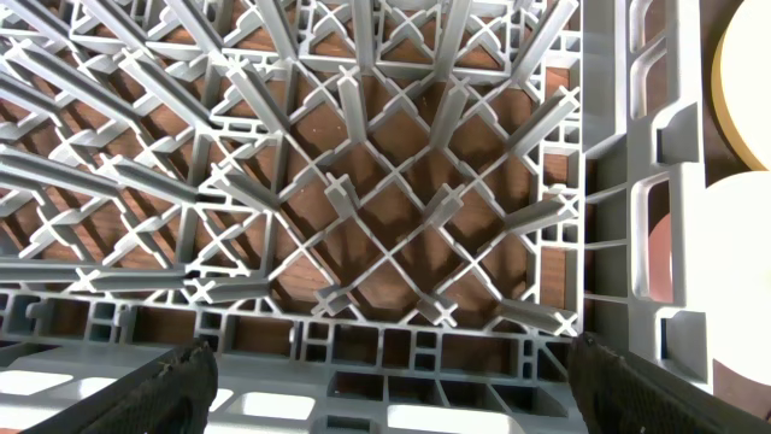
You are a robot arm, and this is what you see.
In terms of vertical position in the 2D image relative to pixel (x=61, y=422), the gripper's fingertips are further up.
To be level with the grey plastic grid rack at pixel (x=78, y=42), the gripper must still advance 0.230 m.
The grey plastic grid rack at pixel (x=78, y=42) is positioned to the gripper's left.
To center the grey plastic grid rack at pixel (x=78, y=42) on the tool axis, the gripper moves 0.219 m left and 0.063 m up.
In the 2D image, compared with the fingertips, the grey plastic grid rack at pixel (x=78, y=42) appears higher.
